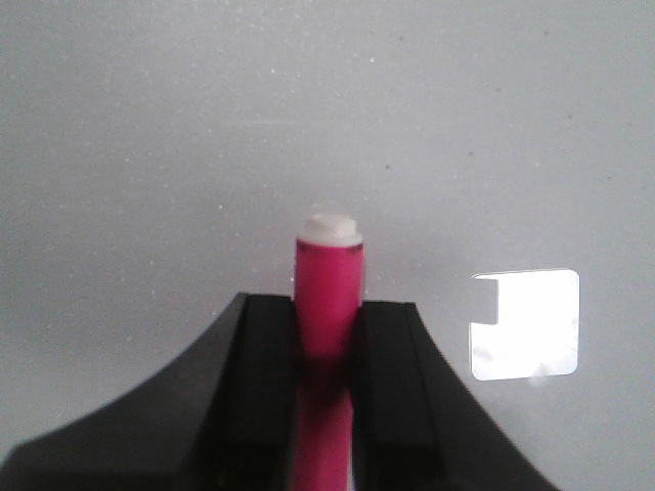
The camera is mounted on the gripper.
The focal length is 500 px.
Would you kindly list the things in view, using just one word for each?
Gripper, stick, square, surface
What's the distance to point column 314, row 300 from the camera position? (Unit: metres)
It's 0.106 metres away.
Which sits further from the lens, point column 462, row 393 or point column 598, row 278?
My answer is point column 598, row 278.
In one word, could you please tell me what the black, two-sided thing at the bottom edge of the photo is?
Gripper
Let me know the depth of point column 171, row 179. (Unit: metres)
Maybe 0.157 metres.
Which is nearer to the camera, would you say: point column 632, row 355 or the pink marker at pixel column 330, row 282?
The pink marker at pixel column 330, row 282, it seems.
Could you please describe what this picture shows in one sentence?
A black gripper holds a pinkish-red, stick-like object with a white end above a speckled grey surface, with a flat white square with a notch in it to the right.
